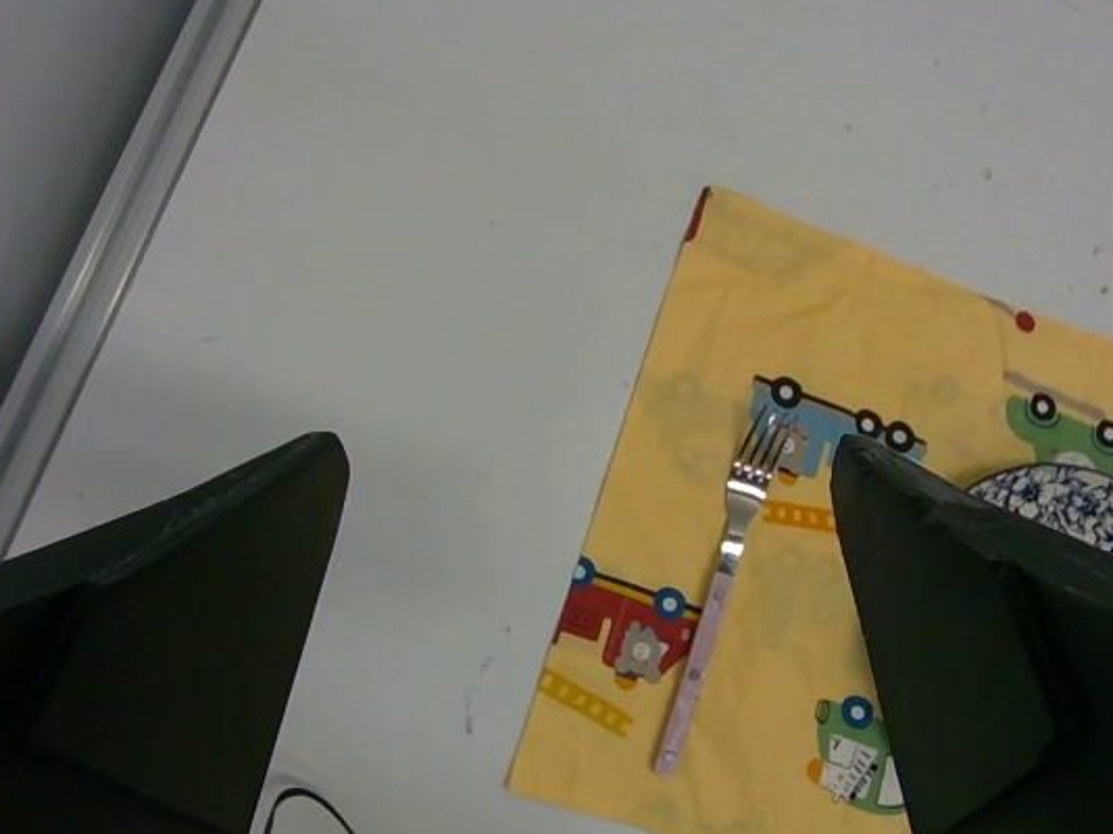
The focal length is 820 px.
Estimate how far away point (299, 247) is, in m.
0.467
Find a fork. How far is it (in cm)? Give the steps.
Pixel: (761, 449)
Opposite edges: (654, 767), (771, 413)
Span in pixels = √((771 − 654)² + (767 − 413)²) = 373 px
Real span ≈ 20.9 cm
Distance from the camera = focal length × real span / span in pixels = 820 × 20.9 / 373 = 45.9 cm
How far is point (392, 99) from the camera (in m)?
0.487
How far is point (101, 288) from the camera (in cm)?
45.4
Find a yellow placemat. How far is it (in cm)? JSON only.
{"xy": [784, 309], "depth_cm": 49.6}
